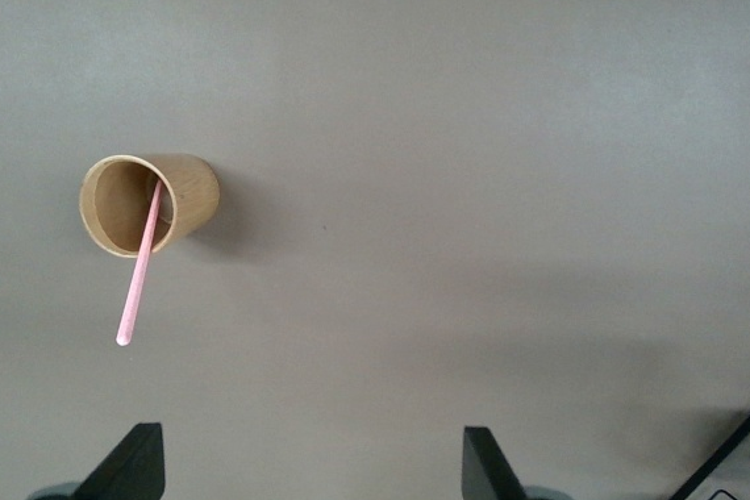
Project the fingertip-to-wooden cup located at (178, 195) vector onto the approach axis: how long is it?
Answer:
260mm.
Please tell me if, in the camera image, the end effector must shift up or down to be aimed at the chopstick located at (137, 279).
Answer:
Up.
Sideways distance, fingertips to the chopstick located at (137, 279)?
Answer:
Left 149mm.
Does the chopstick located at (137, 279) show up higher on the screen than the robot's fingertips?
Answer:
Yes.
